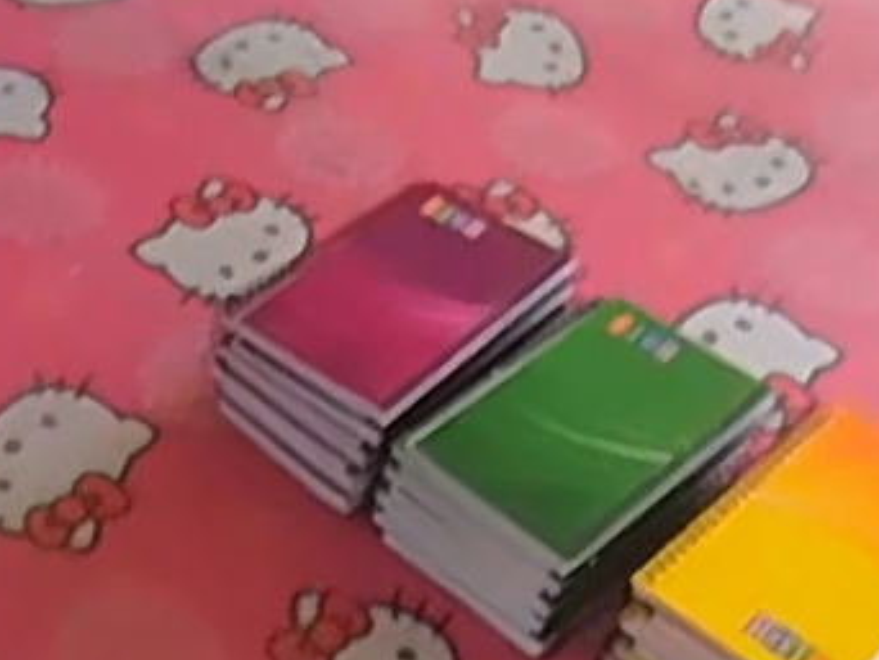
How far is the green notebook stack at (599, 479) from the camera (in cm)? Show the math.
Opposite edges: (436, 585), (688, 336)
Physical span ≈ 14.1 cm
Span in the image = √((688 − 436)² + (585 − 336)²) = 354 px
Focal length ≈ 1610 px
Distance from the camera = focal length × physical span / span in the image = 1610 × 14.1 / 354 = 64.1 cm
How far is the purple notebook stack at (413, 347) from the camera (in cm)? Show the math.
Opposite edges: (497, 215), (261, 454)
Physical span ≈ 14.4 cm
Span in the image = √((497 − 261)² + (454 − 215)²) = 336 px
Distance from the camera = focal length × physical span / span in the image = 1610 × 14.4 / 336 = 69.0 cm
